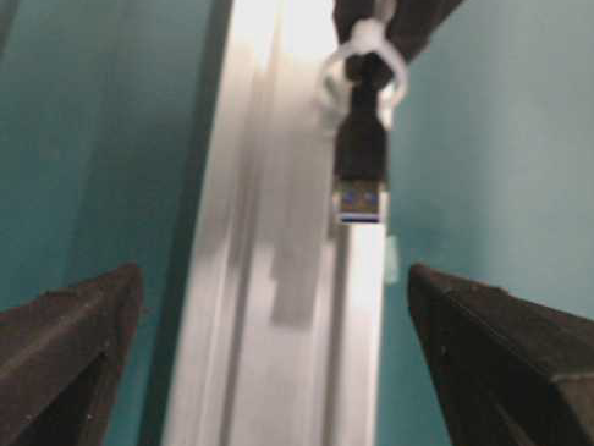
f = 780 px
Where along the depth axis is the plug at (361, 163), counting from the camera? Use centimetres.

20.5 cm.

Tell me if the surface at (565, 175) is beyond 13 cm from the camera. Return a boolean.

True

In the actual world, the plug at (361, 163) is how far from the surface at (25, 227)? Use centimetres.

12.0 cm.

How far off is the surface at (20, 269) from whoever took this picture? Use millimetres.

251 mm.

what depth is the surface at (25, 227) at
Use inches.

10.1 in.

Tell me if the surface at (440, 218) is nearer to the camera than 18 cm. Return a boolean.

False

